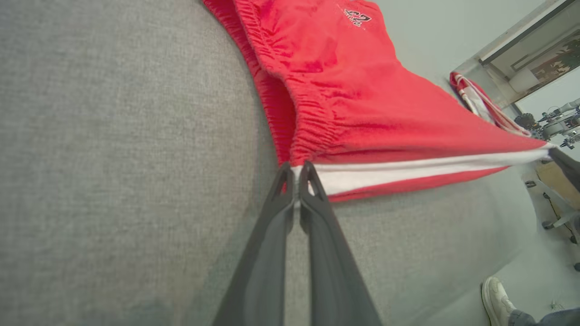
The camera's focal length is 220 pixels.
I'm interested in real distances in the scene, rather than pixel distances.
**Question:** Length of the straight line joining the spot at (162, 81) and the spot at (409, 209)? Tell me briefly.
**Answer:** Roughly 21.3 cm.

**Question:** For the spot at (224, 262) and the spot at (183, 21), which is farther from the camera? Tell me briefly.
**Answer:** The spot at (183, 21) is the farther one.

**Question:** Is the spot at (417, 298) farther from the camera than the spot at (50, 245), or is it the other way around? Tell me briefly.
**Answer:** The spot at (417, 298) is further away.

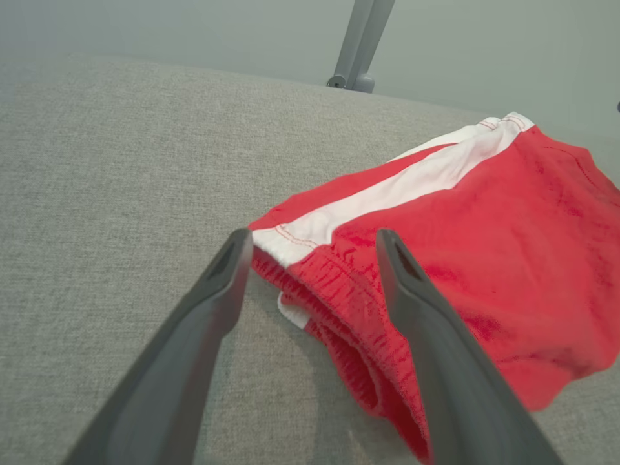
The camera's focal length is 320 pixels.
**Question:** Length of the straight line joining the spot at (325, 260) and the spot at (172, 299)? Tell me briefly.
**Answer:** Roughly 7.9 cm.

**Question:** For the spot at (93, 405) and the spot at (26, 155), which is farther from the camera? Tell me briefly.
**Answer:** The spot at (26, 155) is the farther one.

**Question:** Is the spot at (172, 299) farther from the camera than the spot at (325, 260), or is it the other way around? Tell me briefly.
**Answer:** The spot at (172, 299) is further away.

